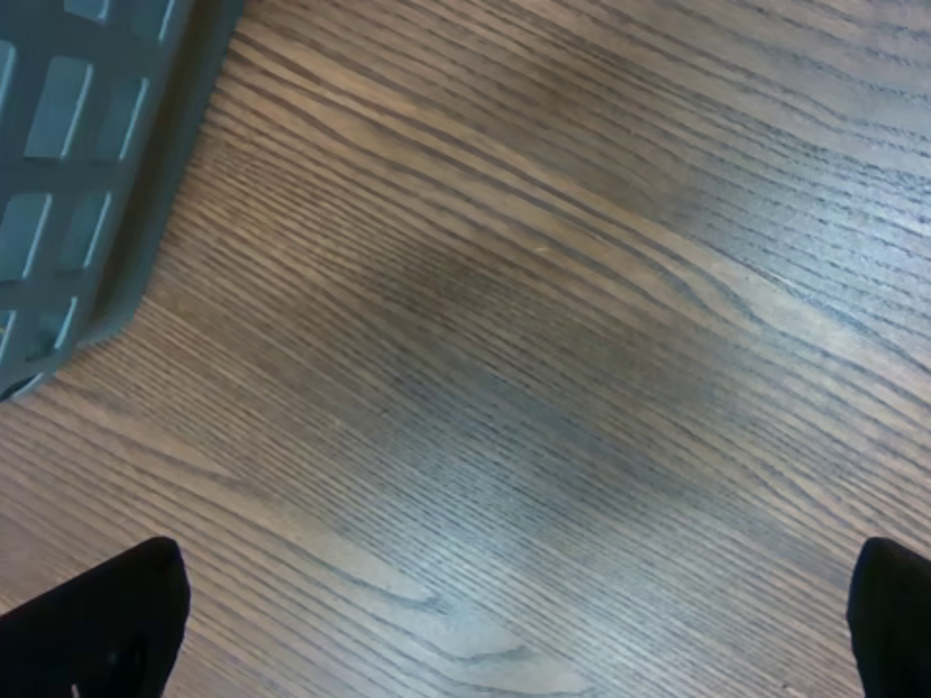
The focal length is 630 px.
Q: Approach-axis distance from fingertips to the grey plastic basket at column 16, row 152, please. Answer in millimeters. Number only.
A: 87
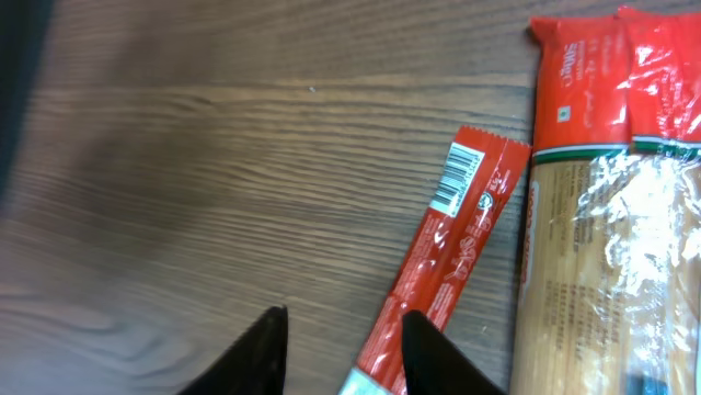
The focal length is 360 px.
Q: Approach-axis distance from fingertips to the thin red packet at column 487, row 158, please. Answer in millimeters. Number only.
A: 81
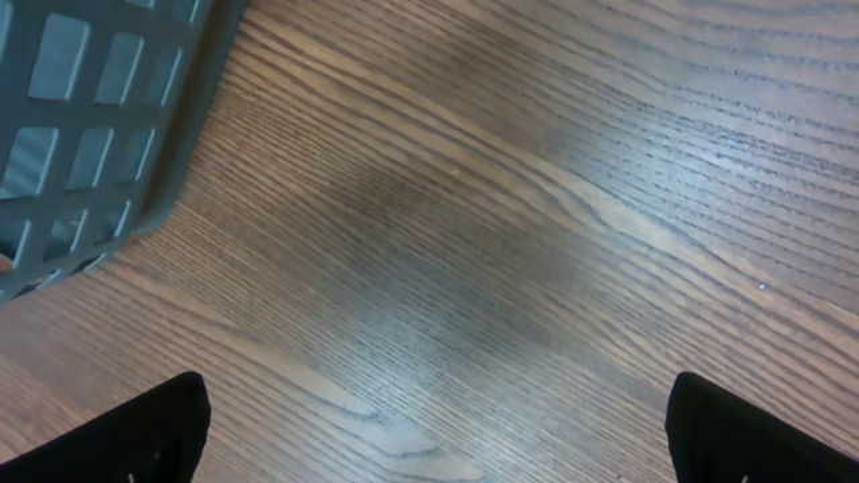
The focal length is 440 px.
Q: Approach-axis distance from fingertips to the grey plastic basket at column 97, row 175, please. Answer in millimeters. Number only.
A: 97
